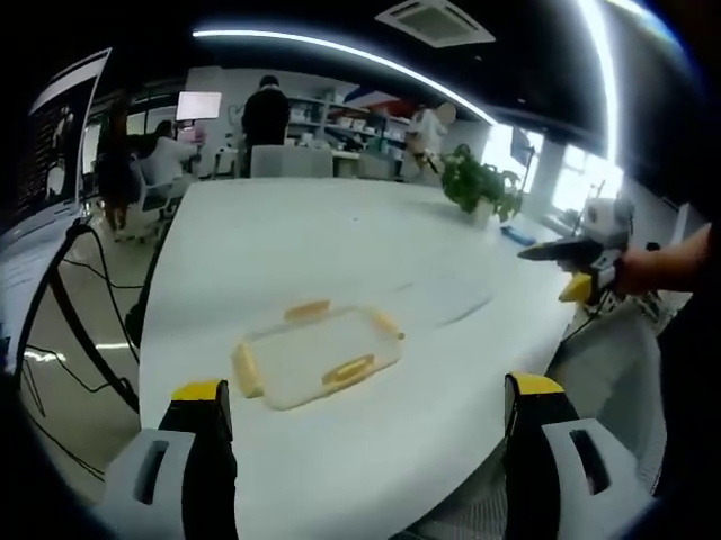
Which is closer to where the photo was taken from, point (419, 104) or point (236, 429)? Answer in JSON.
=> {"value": "point (236, 429)"}
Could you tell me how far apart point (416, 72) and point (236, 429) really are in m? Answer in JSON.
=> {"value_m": 5.124}
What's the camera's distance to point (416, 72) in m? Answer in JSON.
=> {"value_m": 3.306}
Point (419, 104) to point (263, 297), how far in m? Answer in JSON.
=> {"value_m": 5.798}
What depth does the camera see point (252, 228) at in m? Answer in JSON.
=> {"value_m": 0.497}
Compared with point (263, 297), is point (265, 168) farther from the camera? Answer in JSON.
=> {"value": true}
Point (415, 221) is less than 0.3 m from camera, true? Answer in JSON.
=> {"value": false}
